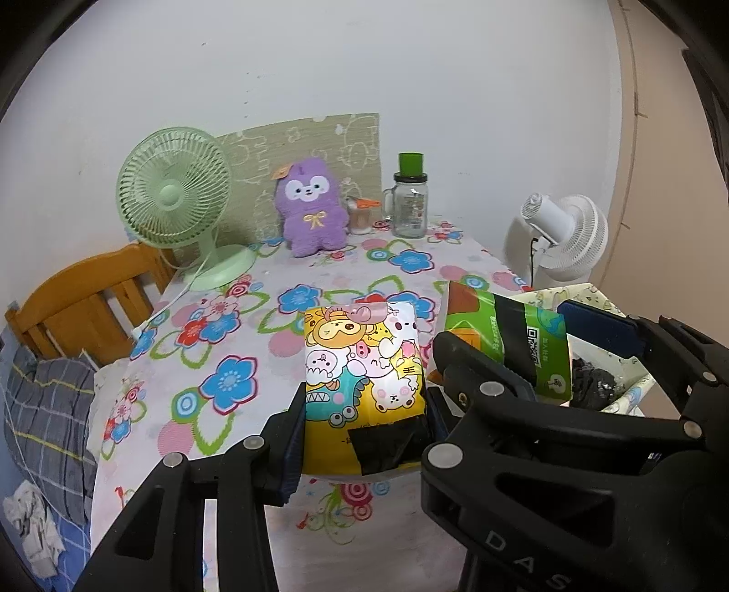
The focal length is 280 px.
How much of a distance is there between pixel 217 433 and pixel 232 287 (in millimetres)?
316

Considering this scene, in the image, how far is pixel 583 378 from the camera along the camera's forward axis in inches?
8.20

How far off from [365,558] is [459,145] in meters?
0.845

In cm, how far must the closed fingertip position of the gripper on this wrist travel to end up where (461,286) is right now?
7.2

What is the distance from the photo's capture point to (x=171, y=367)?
0.341 m

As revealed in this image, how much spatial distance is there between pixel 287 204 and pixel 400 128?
1.111ft

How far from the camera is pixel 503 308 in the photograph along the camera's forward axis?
13.2 cm

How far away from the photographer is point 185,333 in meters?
0.401

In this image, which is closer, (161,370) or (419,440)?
(419,440)

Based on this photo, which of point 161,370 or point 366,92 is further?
point 366,92

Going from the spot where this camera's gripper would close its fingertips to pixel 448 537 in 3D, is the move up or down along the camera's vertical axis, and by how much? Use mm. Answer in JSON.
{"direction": "down", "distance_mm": 151}

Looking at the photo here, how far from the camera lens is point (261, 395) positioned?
307 millimetres

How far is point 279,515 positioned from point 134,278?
0.728m

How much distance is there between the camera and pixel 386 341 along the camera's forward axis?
11.8 cm

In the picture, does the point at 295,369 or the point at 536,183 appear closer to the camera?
the point at 295,369

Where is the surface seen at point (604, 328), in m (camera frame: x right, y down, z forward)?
(0.122, 0.005, 0.106)

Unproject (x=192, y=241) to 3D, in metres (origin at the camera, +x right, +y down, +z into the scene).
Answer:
(-0.320, -0.141, 0.428)

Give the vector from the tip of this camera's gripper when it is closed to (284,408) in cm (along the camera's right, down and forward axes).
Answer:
(-9.2, 6.6, 16.2)

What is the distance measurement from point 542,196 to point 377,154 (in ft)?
1.538

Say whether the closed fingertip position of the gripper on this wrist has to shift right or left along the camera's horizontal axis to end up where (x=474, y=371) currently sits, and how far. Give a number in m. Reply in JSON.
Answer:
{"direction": "right", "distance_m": 0.038}

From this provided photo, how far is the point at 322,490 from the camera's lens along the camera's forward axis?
220 mm

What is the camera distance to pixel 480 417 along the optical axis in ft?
0.226

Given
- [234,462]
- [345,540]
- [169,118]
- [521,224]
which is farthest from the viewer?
[521,224]

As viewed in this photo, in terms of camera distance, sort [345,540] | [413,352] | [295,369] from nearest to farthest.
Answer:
[413,352] → [345,540] → [295,369]

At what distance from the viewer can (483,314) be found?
0.128 metres

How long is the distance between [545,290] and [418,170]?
1.273 feet

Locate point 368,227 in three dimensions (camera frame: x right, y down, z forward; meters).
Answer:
(0.003, -0.214, 0.640)
